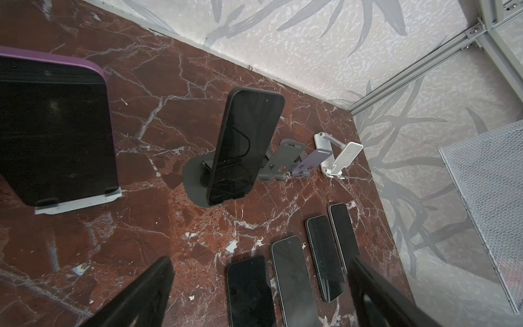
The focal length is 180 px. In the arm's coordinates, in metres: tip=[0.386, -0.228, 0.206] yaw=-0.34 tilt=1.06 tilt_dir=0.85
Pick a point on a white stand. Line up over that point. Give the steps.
White stand: pixel (79, 204)
Where the gripper would land: (176, 267)
Gap right in the picture ≈ -0.114 m
Gap up in the picture ≈ 0.058 m
Picture right, in the arm's axes = (cos(yaw), sin(yaw)) = (cos(-0.34), sin(-0.34)) = (0.943, -0.333)
Picture up, in the arm's axes = (-sin(yaw), cos(yaw)) = (0.333, 0.943)
Move = gap right × picture right + gap up × picture up = -0.114 × (0.943, -0.333) + 0.058 × (0.333, 0.943) = (-0.088, 0.093) m
Goal = tip + move = (0.386, -0.228) + (-0.088, 0.093) = (0.298, -0.135) m
Distance to move = √((-0.088)² + 0.093²) = 0.128 m
Lined up to begin with (within 0.02 m)? 0.128 ≥ 0.02, so no
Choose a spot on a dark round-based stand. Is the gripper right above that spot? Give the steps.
Dark round-based stand: pixel (195, 185)
Where the gripper would land: (176, 267)
Gap right in the picture ≈ 0.007 m
Gap up in the picture ≈ 0.105 m
Picture right, in the arm's axes = (cos(yaw), sin(yaw)) = (cos(-0.34), sin(-0.34)) = (0.943, -0.333)
Picture up, in the arm's axes = (-sin(yaw), cos(yaw)) = (0.333, 0.943)
Move = gap right × picture right + gap up × picture up = 0.007 × (0.943, -0.333) + 0.105 × (0.333, 0.943) = (0.042, 0.097) m
Goal = tip + move = (0.386, -0.228) + (0.042, 0.097) = (0.428, -0.131) m
Distance to move = √(0.042² + 0.097²) = 0.106 m
Lined up (within 0.02 m)? 0.106 ≥ 0.02, so no
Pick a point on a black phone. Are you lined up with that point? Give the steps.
Black phone: pixel (243, 147)
Where the gripper would land: (176, 267)
Gap right in the picture ≈ 0.027 m
Gap up in the picture ≈ 0.116 m
Picture right, in the arm's axes = (cos(yaw), sin(yaw)) = (cos(-0.34), sin(-0.34)) = (0.943, -0.333)
Picture up, in the arm's axes = (-sin(yaw), cos(yaw)) = (0.333, 0.943)
Move = gap right × picture right + gap up × picture up = 0.027 × (0.943, -0.333) + 0.116 × (0.333, 0.943) = (0.064, 0.100) m
Goal = tip + move = (0.386, -0.228) + (0.064, 0.100) = (0.450, -0.128) m
Distance to move = √(0.064² + 0.100²) = 0.119 m
Lined up (within 0.02 m)? 0.119 ≥ 0.02, so no
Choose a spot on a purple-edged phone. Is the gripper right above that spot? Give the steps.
Purple-edged phone: pixel (53, 136)
Where the gripper would land: (176, 267)
Gap right in the picture ≈ -0.124 m
Gap up in the picture ≈ 0.083 m
Picture right, in the arm's axes = (cos(yaw), sin(yaw)) = (cos(-0.34), sin(-0.34)) = (0.943, -0.333)
Picture up, in the arm's axes = (-sin(yaw), cos(yaw)) = (0.333, 0.943)
Move = gap right × picture right + gap up × picture up = -0.124 × (0.943, -0.333) + 0.083 × (0.333, 0.943) = (-0.089, 0.120) m
Goal = tip + move = (0.386, -0.228) + (-0.089, 0.120) = (0.297, -0.108) m
Distance to move = √((-0.089)² + 0.120²) = 0.149 m
Lined up (within 0.02 m)? 0.149 ≥ 0.02, so no
